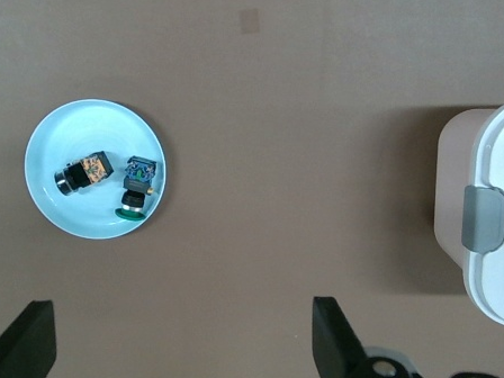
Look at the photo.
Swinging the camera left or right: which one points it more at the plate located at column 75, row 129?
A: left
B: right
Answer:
A: left
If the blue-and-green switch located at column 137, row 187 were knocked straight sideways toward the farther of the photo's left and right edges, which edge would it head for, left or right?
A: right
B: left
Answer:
A: right
